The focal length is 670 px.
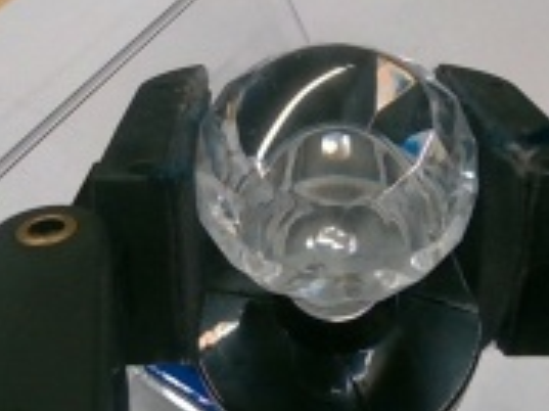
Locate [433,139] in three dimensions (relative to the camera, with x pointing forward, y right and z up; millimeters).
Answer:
(89, 22, 9)

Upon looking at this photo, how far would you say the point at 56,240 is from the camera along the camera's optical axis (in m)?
0.08

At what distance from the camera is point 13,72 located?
34.5cm

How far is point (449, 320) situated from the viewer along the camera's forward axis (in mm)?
107

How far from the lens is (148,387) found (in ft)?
0.79

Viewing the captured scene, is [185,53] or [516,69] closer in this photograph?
[185,53]

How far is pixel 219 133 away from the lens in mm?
91

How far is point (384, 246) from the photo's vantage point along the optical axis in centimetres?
8.7

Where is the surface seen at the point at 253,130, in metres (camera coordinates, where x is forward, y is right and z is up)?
(0.091, -0.003, 0.010)

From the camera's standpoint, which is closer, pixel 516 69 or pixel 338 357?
pixel 338 357

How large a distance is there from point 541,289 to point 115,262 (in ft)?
0.18

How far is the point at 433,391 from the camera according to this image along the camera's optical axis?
0.337ft

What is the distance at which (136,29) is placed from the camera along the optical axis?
1.171ft

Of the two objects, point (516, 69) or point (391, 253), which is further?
point (516, 69)

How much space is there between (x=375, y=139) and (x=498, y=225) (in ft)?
0.07

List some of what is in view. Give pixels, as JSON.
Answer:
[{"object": "clear faceted glass stamp", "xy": [335, 173]}]
